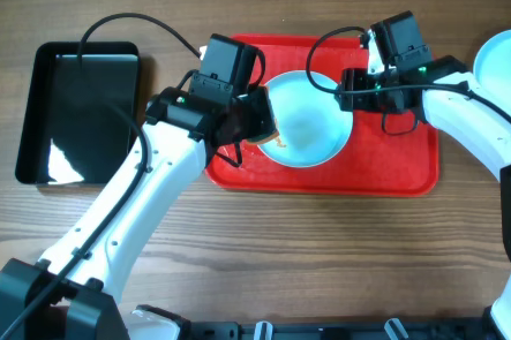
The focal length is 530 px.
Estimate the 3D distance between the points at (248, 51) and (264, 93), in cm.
10.8
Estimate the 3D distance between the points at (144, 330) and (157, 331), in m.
0.04
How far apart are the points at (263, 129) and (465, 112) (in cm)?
27.7
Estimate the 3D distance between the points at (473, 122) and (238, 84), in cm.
26.9
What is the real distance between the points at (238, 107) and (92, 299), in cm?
31.2
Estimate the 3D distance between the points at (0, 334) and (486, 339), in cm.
56.7
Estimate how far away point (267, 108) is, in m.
0.71
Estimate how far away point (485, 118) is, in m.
0.55
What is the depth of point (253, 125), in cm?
71.6
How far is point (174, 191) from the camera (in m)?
0.52
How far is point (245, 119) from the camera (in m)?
0.67
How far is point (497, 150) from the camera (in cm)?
51.2
